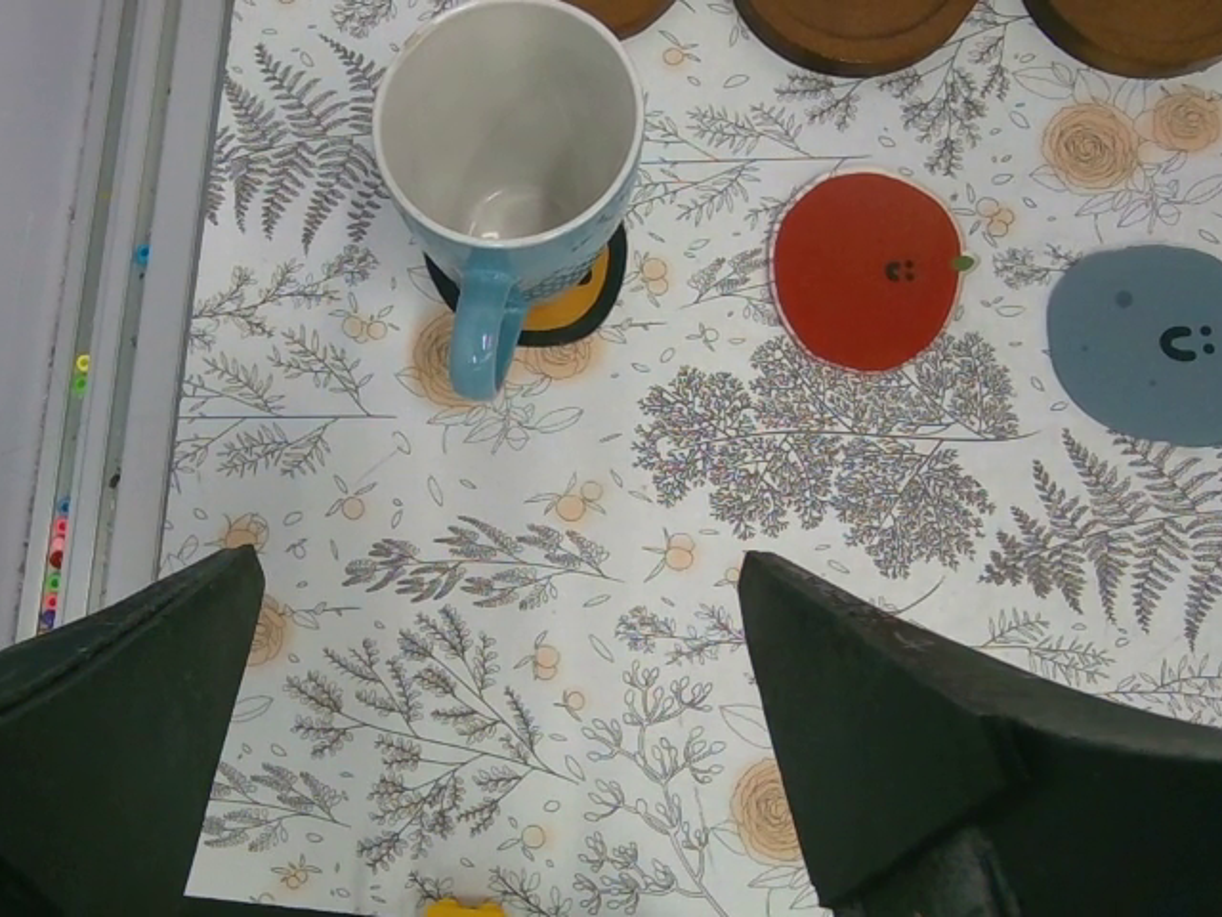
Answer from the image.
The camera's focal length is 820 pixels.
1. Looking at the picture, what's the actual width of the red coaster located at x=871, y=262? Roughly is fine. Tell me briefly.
Roughly 78 millimeters.
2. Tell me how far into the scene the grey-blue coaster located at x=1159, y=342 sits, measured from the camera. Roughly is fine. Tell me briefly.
It's roughly 331 millimeters from the lens.
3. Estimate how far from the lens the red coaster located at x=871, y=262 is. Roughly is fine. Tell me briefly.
Estimated at 341 millimeters.
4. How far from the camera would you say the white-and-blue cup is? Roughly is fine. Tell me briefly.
That's 297 millimeters.
